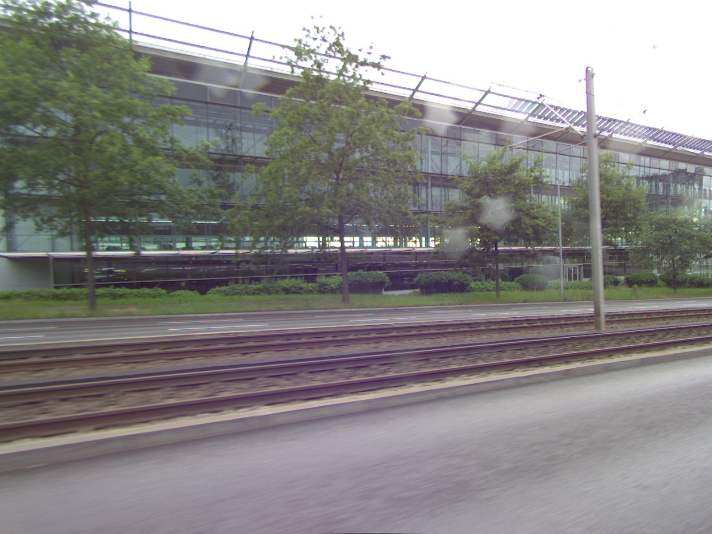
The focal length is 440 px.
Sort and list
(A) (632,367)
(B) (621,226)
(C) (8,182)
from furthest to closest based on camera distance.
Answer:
(B) (621,226) → (C) (8,182) → (A) (632,367)

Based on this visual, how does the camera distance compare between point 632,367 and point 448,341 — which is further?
point 448,341

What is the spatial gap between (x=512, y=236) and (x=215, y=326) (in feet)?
67.5

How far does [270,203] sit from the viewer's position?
2506cm

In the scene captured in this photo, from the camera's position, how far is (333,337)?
965 centimetres

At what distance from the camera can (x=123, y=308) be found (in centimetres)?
1942

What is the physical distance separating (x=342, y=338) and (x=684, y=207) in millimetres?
42472

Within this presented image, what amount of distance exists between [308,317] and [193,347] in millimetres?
8539

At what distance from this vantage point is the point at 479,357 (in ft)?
27.2

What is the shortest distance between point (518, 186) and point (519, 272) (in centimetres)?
1500

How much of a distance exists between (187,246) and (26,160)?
59.6 ft

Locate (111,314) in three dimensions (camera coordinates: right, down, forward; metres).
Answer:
(-9.99, 1.88, 18.38)

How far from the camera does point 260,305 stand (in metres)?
21.5

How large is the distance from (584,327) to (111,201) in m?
17.3

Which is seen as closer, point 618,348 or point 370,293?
point 618,348

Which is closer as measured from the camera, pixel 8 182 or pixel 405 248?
pixel 8 182

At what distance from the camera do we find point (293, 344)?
9251mm

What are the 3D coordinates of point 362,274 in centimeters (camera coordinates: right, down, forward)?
(51, 52, 3233)

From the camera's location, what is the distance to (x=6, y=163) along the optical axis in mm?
15518

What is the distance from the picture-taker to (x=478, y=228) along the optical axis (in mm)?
28673

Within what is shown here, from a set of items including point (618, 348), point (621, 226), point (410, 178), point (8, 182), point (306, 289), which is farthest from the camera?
point (621, 226)

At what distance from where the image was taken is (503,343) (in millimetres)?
9297

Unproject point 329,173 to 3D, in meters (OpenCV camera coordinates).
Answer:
(-1.28, -4.31, 21.08)
